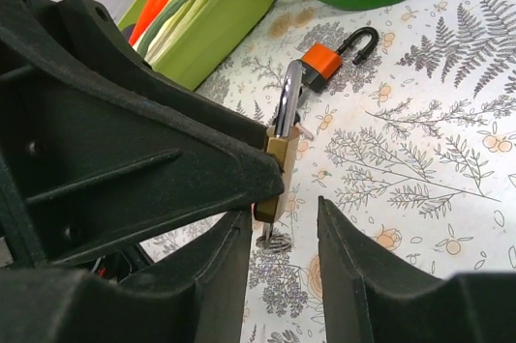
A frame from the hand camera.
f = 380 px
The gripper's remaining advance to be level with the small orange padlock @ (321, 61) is 0.237 m.
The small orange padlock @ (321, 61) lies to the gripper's right.
